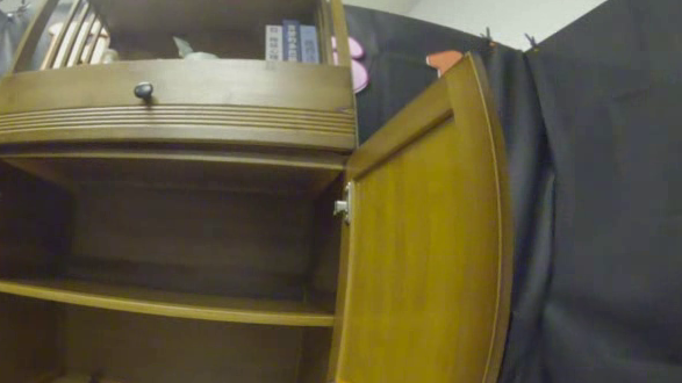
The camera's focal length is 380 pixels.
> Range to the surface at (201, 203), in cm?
71.4 centimeters
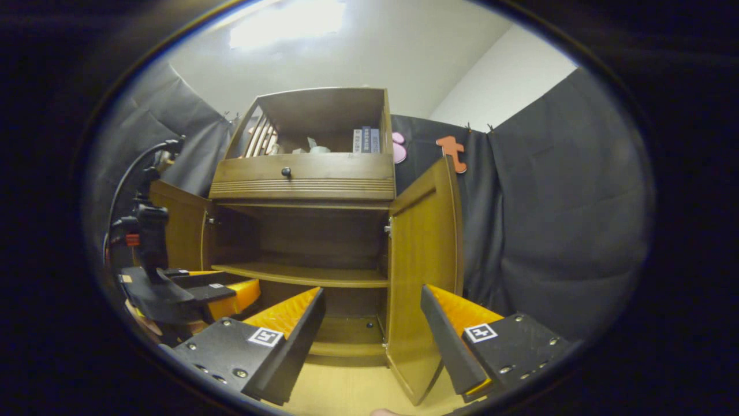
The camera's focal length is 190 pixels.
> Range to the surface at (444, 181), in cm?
19.8 centimeters
